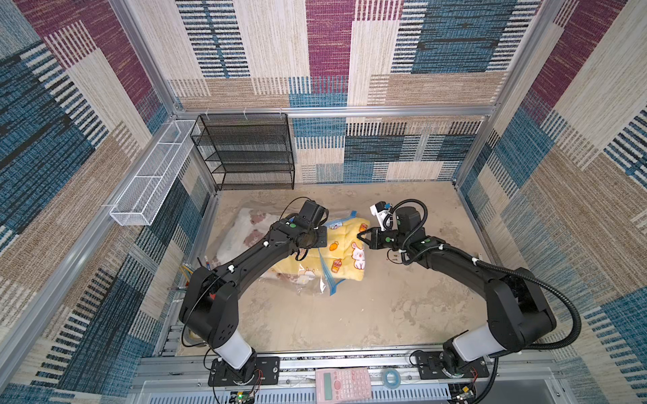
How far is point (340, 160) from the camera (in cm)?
116.6
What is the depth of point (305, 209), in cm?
68.0
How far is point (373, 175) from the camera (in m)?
1.242
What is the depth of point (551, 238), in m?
0.751
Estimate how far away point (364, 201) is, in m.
1.165
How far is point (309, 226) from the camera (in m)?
0.666
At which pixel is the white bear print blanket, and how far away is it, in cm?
(250, 223), 104.4 cm
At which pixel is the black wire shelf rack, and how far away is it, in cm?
(252, 150), 111.9 cm
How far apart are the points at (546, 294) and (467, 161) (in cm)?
59.7
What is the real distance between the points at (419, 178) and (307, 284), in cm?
76.0
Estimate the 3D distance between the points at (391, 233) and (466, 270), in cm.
25.5
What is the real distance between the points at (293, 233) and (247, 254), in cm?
11.8
